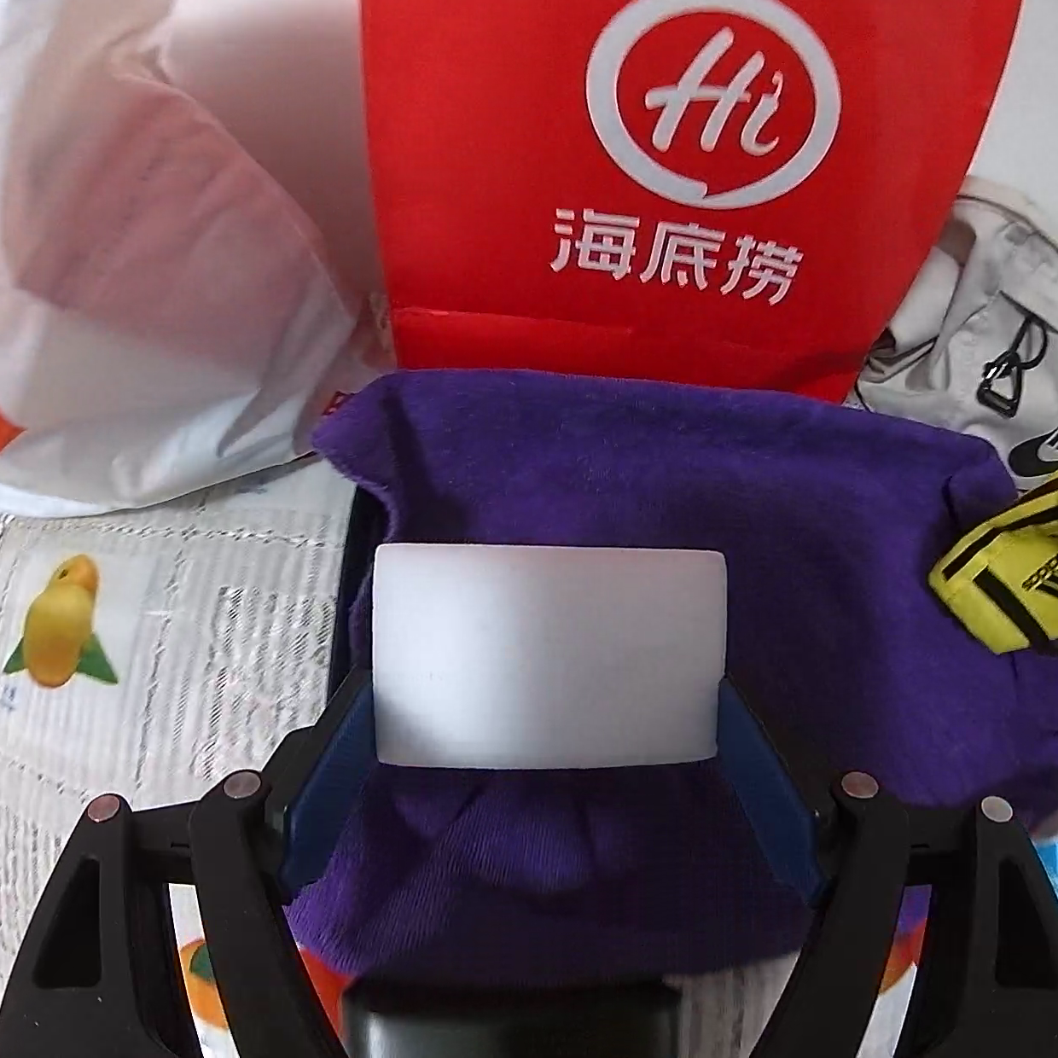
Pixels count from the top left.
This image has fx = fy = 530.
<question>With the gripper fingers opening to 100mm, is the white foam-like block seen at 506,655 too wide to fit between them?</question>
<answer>nope</answer>
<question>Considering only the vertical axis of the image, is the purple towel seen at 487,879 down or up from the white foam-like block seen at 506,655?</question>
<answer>down</answer>
